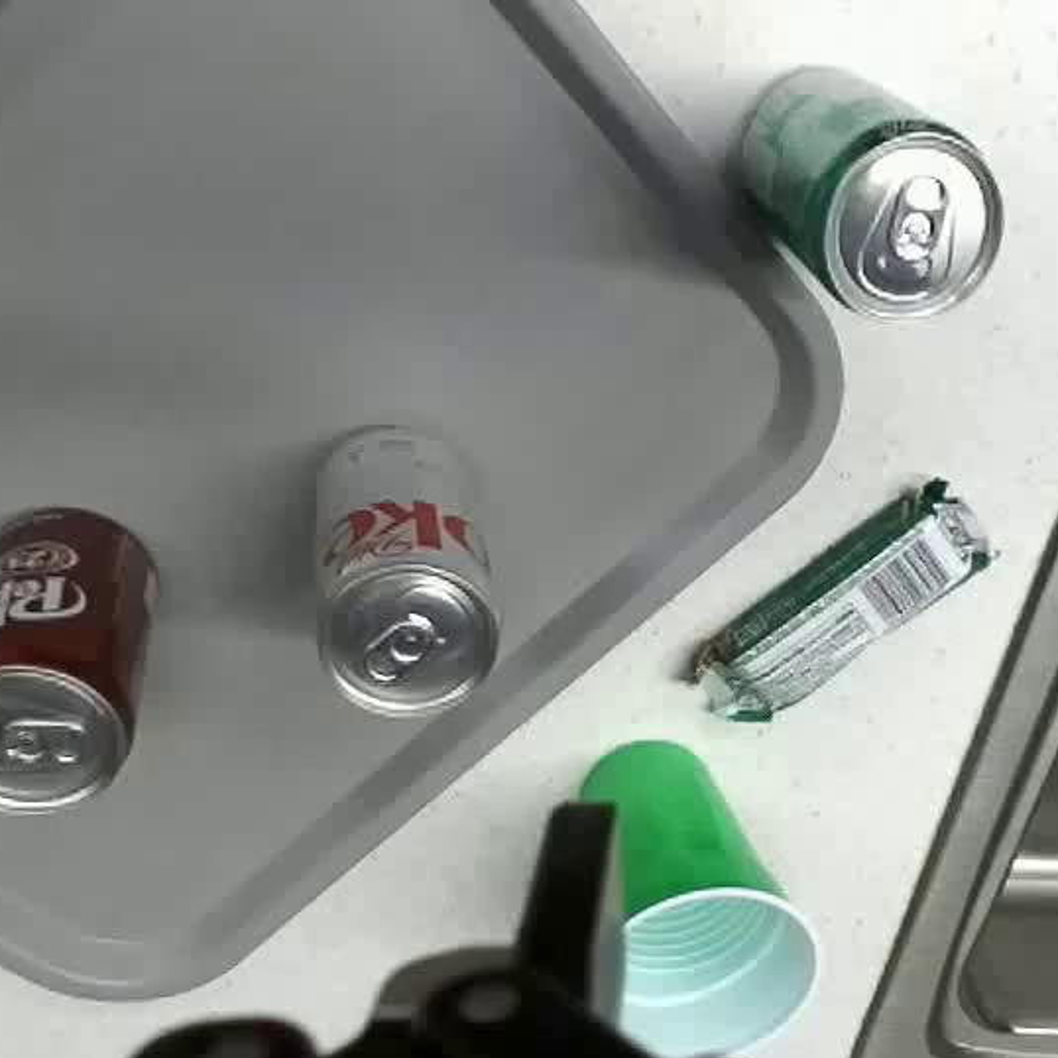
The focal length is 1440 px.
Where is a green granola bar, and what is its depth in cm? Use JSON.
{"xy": [913, 553], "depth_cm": 56.7}
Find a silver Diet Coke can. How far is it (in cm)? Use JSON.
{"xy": [398, 488], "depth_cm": 46.4}
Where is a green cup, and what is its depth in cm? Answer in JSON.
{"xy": [720, 937], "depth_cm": 58.3}
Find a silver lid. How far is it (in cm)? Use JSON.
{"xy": [30, 740], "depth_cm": 42.8}
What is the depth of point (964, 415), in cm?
56.5
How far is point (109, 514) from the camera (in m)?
0.502
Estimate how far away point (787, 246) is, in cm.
45.0
